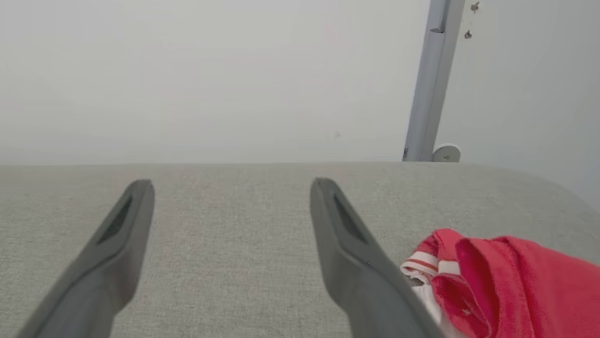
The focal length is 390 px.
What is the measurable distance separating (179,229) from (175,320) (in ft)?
0.292

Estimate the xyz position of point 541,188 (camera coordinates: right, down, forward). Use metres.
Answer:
(0.246, 0.018, 0.456)

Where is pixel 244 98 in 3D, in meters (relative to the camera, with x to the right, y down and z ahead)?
(-0.080, -0.103, 0.562)

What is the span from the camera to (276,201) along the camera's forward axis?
0.380 m

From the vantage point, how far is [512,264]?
0.793ft

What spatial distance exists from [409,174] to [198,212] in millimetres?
227

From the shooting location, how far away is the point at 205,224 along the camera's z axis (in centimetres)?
34.3

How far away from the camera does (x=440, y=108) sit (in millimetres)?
643

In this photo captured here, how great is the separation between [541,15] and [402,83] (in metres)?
0.215

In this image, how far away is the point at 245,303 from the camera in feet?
0.916

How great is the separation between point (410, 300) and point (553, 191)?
445 mm

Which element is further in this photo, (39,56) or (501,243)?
(39,56)

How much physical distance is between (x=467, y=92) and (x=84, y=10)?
579mm

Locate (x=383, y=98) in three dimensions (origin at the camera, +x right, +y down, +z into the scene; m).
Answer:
(0.118, -0.101, 0.587)

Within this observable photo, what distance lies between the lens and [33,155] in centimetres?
57.4

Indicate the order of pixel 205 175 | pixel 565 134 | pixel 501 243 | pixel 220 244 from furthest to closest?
pixel 565 134 → pixel 205 175 → pixel 220 244 → pixel 501 243

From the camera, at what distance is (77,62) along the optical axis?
50.0cm

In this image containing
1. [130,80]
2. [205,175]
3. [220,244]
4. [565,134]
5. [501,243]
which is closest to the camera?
[501,243]

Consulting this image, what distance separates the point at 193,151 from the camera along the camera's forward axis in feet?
1.972

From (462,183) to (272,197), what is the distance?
7.74 inches

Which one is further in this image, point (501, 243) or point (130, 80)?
point (130, 80)

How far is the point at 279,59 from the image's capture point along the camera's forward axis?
53.6 centimetres

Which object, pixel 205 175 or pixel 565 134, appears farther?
pixel 565 134
